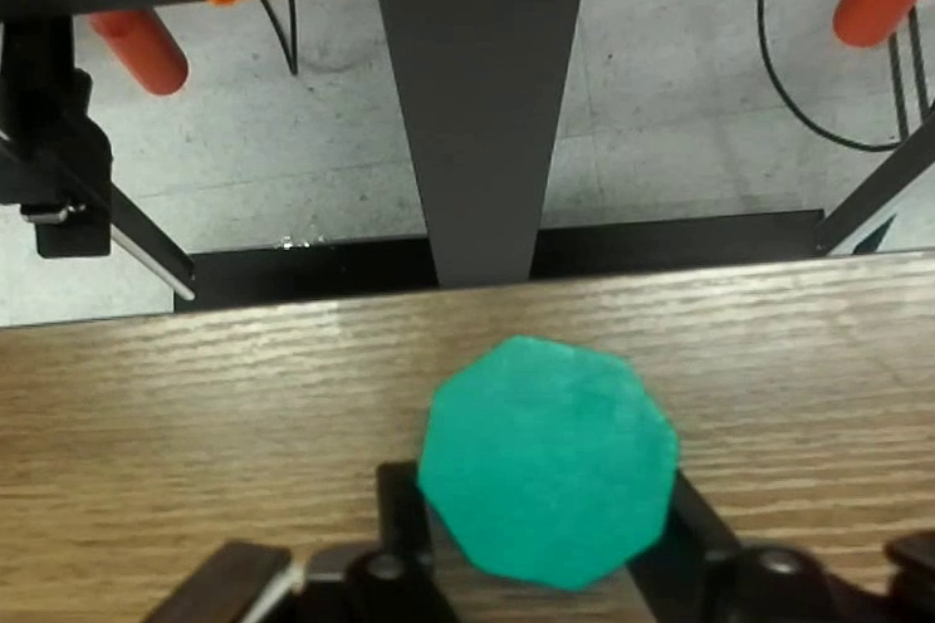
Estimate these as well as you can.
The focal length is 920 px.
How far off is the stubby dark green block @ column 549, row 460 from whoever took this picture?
Around 5.7 in.

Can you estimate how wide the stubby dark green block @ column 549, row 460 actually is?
Around 1.6 in.

